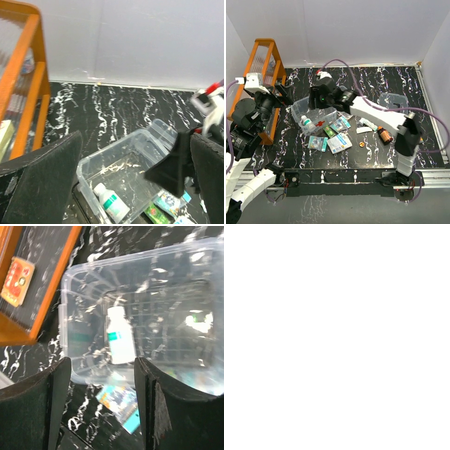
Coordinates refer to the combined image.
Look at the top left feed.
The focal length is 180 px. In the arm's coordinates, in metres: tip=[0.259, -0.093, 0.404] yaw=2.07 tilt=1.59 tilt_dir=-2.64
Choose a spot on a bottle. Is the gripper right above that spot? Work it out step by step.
Bottle: at (110, 203)
Spot straight below the gripper: (97, 213)
Gap right in the picture ~ 0.034 m
Gap up in the picture ~ 0.040 m
Picture right, in the arm's axes = (cos(yaw), sin(yaw)) = (cos(2.07), sin(2.07)) = (-0.479, 0.878)
Picture up, in the arm's axes = (-sin(yaw), cos(yaw)) = (-0.878, -0.479)
Move = gap right * picture right + gap up * picture up = 0.034 * (-0.479, 0.878) + 0.040 * (-0.878, -0.479) = (-0.051, 0.011) m
New position = tip + move = (0.259, -0.093) + (-0.051, 0.011) = (0.208, -0.082) m
Distance to move = sqrt((-0.051)**2 + 0.011**2) = 0.052 m
Lined up (within 0.02 m)? 0.052 >= 0.02, so no
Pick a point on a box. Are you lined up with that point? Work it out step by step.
Box: at (127, 168)
Spot straight below the gripper: (97, 213)
Gap right in the picture ~ 0.080 m
Gap up in the picture ~ 0.152 m
Picture right, in the arm's axes = (cos(yaw), sin(yaw)) = (cos(2.07), sin(2.07)) = (-0.479, 0.878)
Picture up, in the arm's axes = (-sin(yaw), cos(yaw)) = (-0.878, -0.479)
Move = gap right * picture right + gap up * picture up = 0.080 * (-0.479, 0.878) + 0.152 * (-0.878, -0.479) = (-0.172, -0.003) m
New position = tip + move = (0.259, -0.093) + (-0.172, -0.003) = (0.087, -0.096) m
Distance to move = sqrt((-0.172)**2 + (-0.003)**2) = 0.172 m
Lined up (within 0.02 m)? 0.172 >= 0.02, so no
